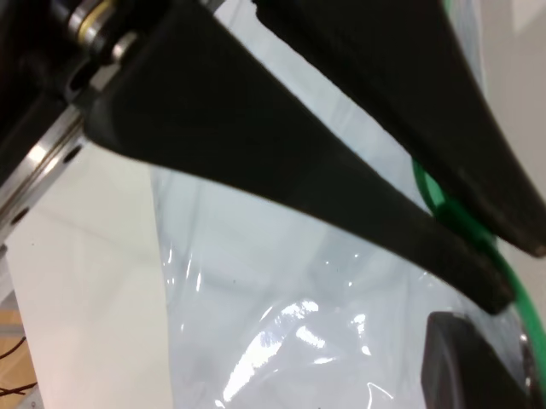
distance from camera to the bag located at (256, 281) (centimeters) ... 26
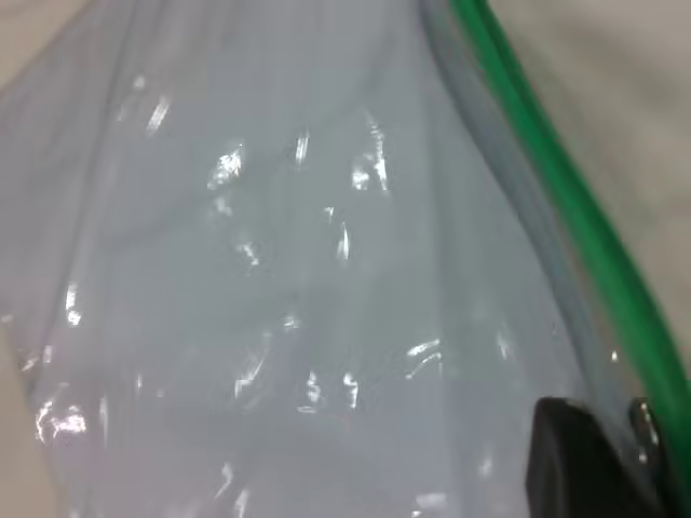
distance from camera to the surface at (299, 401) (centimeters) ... 22
